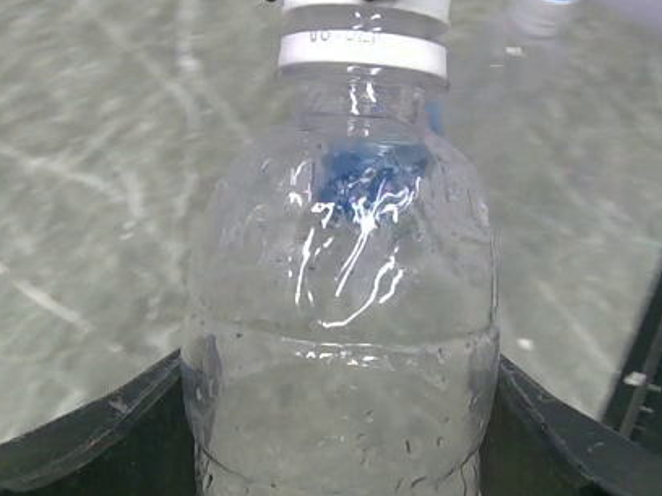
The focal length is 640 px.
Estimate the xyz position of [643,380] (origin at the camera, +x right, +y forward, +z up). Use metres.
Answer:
(0.243, 0.472, -0.102)

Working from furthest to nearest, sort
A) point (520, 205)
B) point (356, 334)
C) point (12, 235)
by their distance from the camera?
point (520, 205), point (12, 235), point (356, 334)

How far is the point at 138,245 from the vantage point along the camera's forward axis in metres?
0.466

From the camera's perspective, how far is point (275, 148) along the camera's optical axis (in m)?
0.112

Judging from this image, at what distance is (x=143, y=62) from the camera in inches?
21.68

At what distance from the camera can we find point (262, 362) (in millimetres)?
100

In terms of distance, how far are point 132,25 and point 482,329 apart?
1.773ft

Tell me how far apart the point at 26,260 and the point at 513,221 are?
372mm

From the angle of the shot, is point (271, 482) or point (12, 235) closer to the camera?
point (271, 482)

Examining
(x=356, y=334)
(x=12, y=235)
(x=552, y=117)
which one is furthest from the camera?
(x=552, y=117)

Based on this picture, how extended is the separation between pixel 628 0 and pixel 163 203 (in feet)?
1.900

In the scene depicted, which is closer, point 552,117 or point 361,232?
point 361,232

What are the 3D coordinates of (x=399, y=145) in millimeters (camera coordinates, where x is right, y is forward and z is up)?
(12, 107, 17)

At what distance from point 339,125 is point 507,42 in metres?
0.292

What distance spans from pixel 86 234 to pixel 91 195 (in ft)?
0.109

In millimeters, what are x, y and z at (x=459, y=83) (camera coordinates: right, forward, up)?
(122, 597, 154)

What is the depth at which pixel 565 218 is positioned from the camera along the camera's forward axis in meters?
0.537

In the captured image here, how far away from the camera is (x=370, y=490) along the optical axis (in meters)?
0.103

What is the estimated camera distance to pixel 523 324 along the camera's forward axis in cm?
47.9

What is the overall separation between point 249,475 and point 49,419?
13.41 inches

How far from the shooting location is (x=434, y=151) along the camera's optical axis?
11.0 centimetres

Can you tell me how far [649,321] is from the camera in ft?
1.638

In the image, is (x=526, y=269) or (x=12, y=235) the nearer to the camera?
(x=12, y=235)
